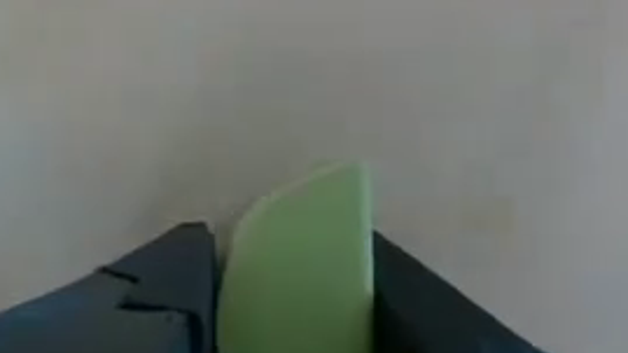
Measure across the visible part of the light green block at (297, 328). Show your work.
Physical size ≈ 1.5 cm
Opposite edges: (218, 328), (372, 328)
Apparent size = 372 - 218 = 154 px
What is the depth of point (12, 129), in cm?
10.9
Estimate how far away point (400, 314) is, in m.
0.08
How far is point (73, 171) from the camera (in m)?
0.11
